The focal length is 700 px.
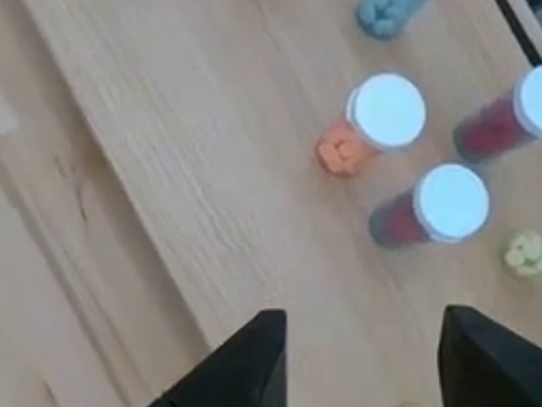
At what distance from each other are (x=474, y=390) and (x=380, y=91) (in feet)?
0.557

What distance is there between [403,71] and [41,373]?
8.27 inches

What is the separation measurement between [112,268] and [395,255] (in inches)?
5.05

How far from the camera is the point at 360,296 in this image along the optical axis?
0.964 ft

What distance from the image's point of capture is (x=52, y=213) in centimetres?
32.1

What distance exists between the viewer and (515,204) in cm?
31.4

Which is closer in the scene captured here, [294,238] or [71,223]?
[294,238]

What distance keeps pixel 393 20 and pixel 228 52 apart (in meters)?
0.072

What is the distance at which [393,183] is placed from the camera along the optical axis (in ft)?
1.001

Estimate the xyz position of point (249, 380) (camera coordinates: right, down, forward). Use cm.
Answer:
(-0.2, 2.0, 7.9)

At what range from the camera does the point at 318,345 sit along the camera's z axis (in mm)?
287

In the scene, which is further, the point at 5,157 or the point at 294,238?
the point at 5,157

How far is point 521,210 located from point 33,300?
0.224m

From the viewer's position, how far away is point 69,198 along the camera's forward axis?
32.3cm

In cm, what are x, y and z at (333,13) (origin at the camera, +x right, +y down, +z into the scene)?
(2.8, -8.5, 31.4)

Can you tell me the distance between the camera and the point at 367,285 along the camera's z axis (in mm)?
295

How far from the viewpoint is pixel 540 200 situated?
31.6 cm

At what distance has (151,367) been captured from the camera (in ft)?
1.040

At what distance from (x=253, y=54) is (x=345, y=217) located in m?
0.081

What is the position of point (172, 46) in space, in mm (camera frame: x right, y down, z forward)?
(-41, -66, 298)

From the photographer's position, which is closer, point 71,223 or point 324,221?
point 324,221
